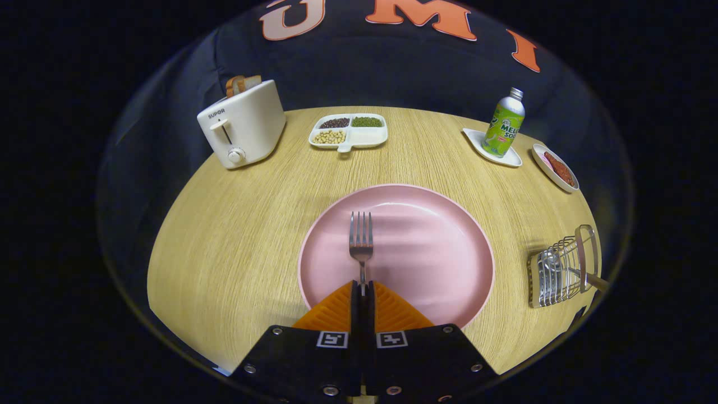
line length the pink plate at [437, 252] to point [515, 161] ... 0.339 m
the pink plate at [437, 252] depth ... 0.191 m
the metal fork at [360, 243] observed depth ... 0.187 m
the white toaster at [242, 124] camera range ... 0.224 m
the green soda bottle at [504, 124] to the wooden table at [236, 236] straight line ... 0.508 m
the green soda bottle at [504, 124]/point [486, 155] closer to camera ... the green soda bottle at [504, 124]
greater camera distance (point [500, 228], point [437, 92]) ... point [437, 92]
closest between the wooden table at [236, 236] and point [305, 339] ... point [305, 339]
